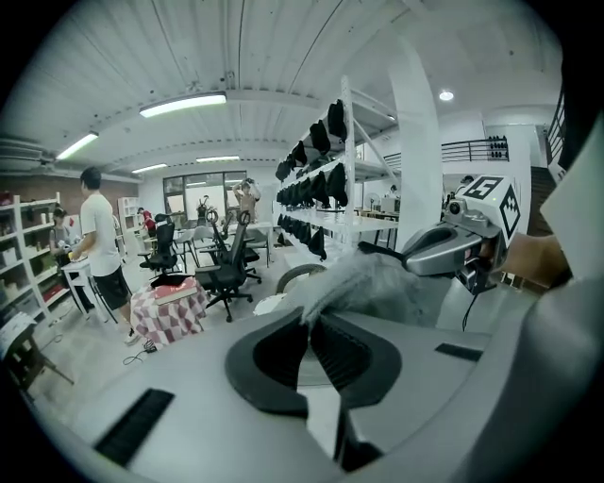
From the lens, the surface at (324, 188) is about 92 centimeters away.
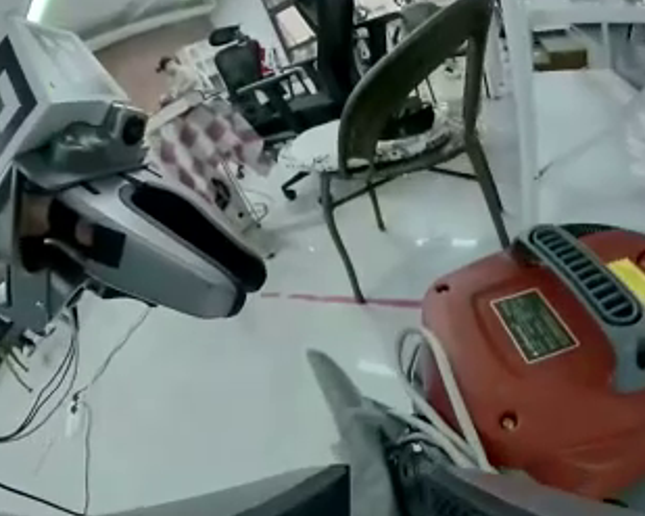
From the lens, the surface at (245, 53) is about 205 centimeters away.
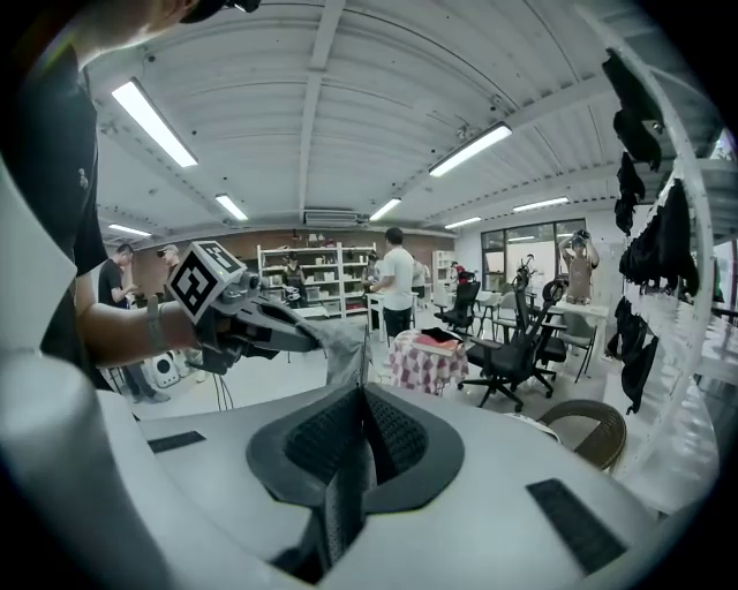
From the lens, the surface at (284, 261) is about 329 centimeters away.
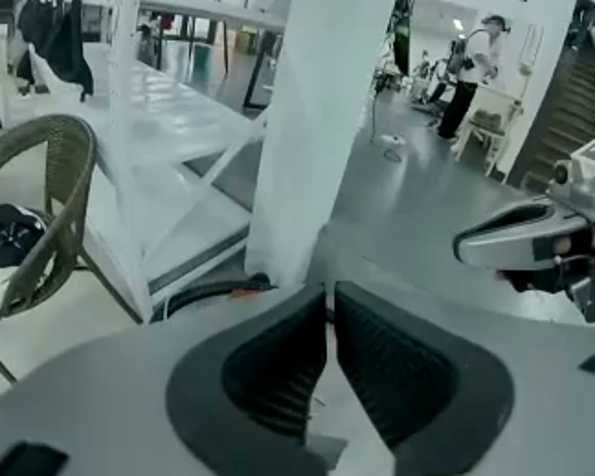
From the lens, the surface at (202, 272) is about 106 centimeters away.
